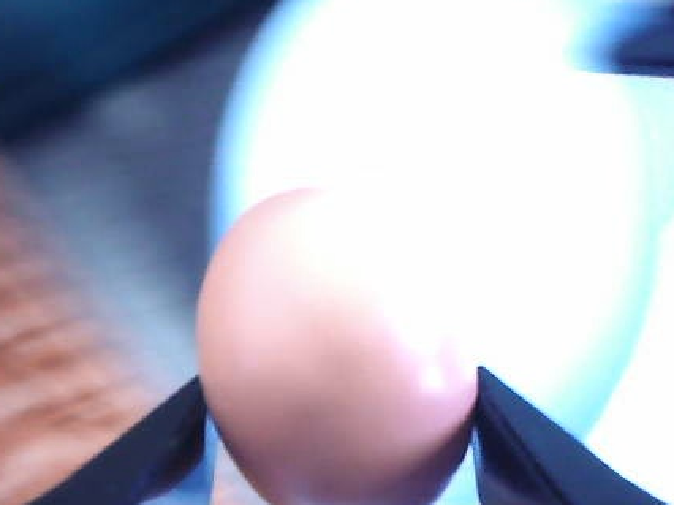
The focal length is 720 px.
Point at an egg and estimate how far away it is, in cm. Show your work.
Position in the image: (339, 372)
Edge pixels: (208, 401), (457, 326)
Size in pixels = sqrt((457 - 208)**2 + (401 - 326)**2) = 260 px
Actual size ~ 3.7 cm
Depth = focal length * actual size / size in pixels = 720 * 3.7 / 260 = 10.2 cm
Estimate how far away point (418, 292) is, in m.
0.102
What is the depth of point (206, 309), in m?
0.105
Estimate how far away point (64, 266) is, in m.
0.239
